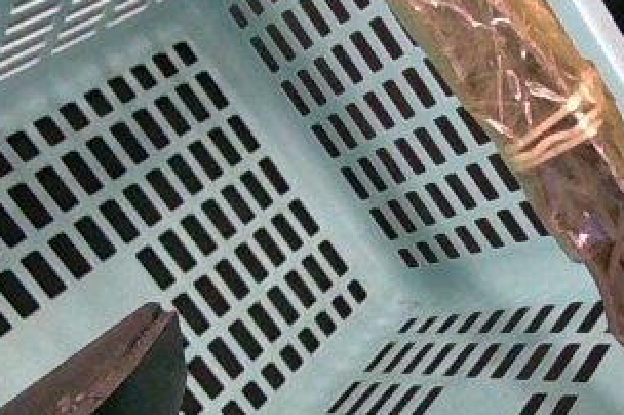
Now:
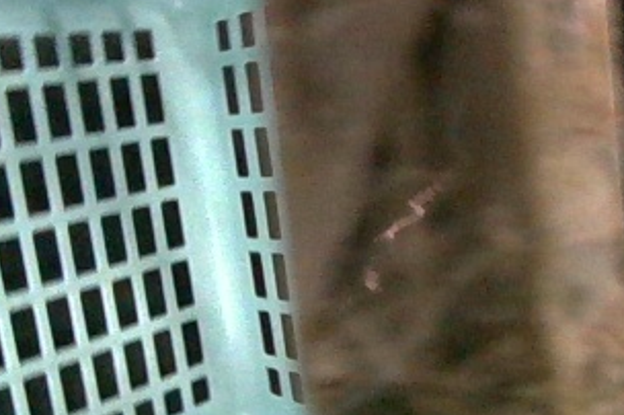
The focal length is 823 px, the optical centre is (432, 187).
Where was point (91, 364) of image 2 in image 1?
[268, 300]
